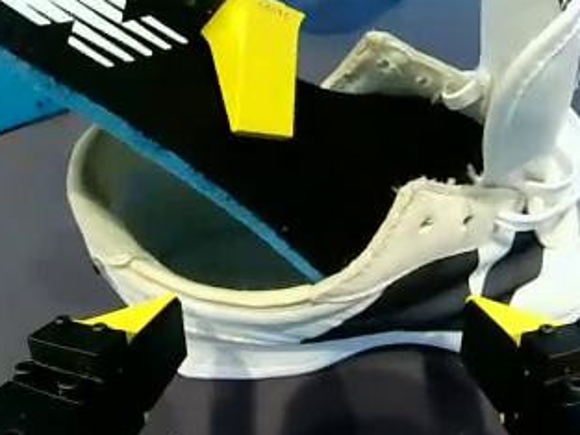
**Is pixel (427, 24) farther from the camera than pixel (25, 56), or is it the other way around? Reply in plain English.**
The more distant is pixel (427, 24).

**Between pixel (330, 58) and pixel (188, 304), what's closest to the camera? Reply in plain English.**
Should be pixel (188, 304).

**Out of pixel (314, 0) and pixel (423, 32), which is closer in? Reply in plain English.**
Pixel (423, 32) is closer.

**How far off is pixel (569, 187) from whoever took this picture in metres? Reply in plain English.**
That's 0.109 m.

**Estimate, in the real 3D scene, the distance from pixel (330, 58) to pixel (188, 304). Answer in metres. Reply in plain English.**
I'd say 0.268 m.

